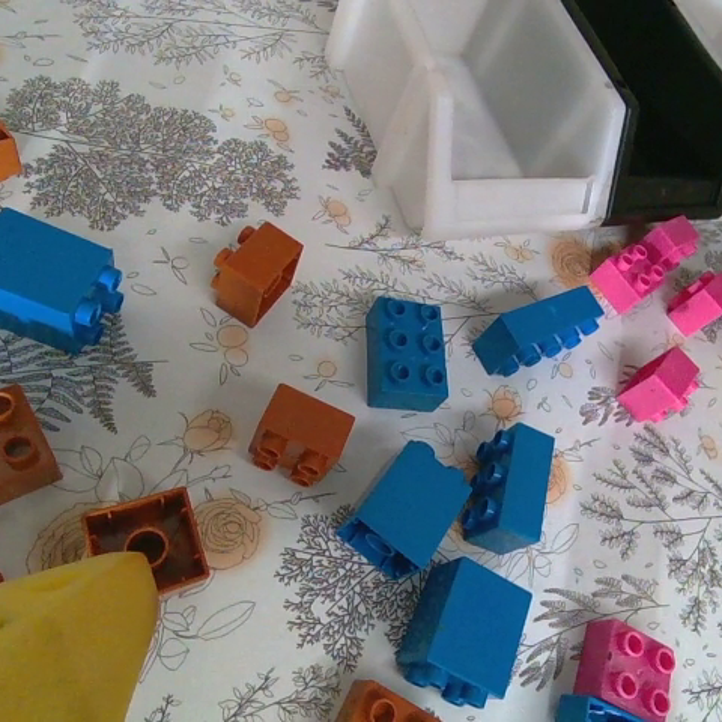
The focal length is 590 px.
Input: Look at the blue lego at column 30, row 279: is the blue brick at column 459, row 647 to its left or its right in the photo?
Output: Right.
Input: In the image, to move the blue brick at column 459, row 647 to the blue lego at column 30, row 279, is the direction down or up?
Output: Up.
Input: Would a 9.4 centimeters advance along the gripper axis move the fingertips beyond the level of the blue brick at column 459, row 647? Answer yes or no.
Output: Yes.
